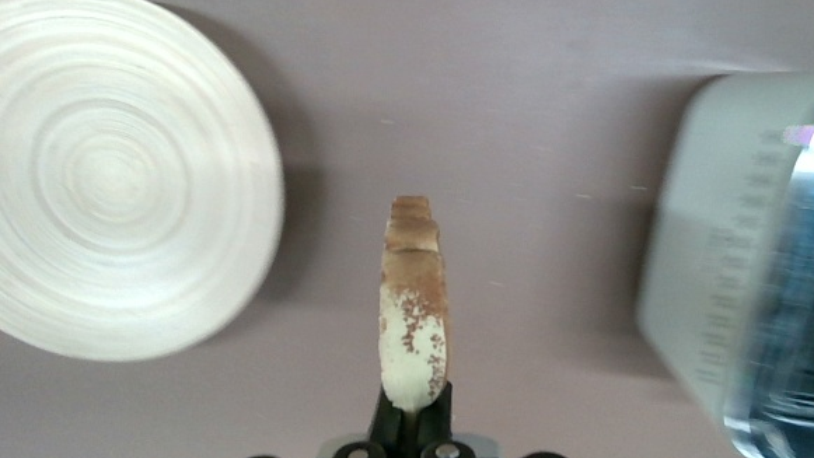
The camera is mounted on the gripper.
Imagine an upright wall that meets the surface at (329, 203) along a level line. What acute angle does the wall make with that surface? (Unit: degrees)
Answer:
90 degrees
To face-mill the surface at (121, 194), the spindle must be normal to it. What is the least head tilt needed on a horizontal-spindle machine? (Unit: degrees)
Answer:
89 degrees
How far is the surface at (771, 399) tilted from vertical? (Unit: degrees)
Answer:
86 degrees
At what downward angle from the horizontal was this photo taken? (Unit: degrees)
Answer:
74 degrees
